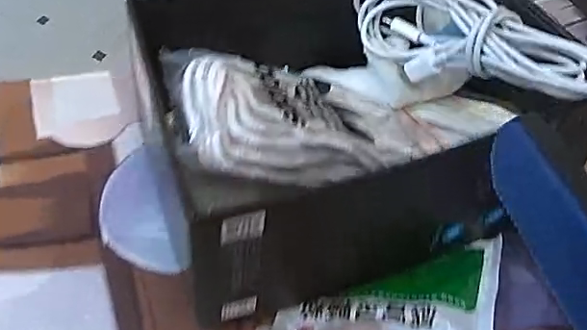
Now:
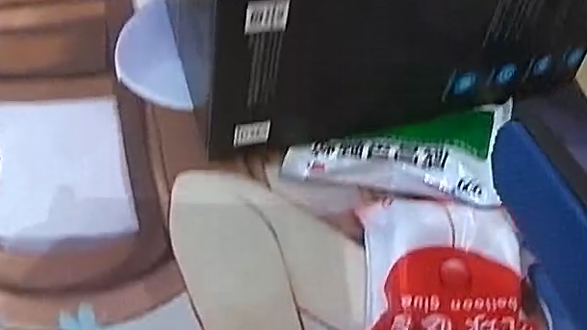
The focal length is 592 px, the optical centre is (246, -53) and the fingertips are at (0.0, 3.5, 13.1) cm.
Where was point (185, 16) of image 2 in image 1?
[164, 179]
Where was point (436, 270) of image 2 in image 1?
out of view
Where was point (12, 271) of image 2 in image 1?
out of view
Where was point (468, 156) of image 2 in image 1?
[455, 310]
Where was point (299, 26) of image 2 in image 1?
[277, 227]
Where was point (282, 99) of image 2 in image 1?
[266, 278]
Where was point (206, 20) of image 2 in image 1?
[182, 225]
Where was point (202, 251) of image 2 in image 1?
out of view
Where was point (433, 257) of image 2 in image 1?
out of view
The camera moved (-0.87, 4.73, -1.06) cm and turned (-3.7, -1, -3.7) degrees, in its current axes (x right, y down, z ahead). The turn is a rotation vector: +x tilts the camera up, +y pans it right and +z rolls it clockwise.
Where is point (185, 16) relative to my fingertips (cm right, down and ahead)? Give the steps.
Match in image 1: (164, 179)
Lens distortion: too large to triangulate
Estimated depth ≈ 20.7 cm
Right of the camera = (x − centre x) × depth / focal length = (185 − 246) × 20.7 / 592 = -2.1 cm
Down from the camera = (y − centre y) × depth / focal length = (16 − (-53)) × 20.7 / 592 = 2.4 cm
From the fingertips = (right, down, depth) − fingertips = (-2.1, 2.4, 20.7) − (0.0, 3.5, 13.1) = (-2.1, -1.1, 7.6) cm
Between the fingers? no
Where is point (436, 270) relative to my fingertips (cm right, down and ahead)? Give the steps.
Match in image 1: out of view, so can't triangulate
Estimated depth ≈ 14.7 cm
Right of the camera ≈ 5.5 cm
Down from the camera ≈ 9.4 cm
From the fingertips = (right, down, depth) − fingertips = (5.5, 9.4, 14.7) − (0.0, 3.5, 13.1) = (5.5, 5.9, 1.6) cm
Between the fingers? no
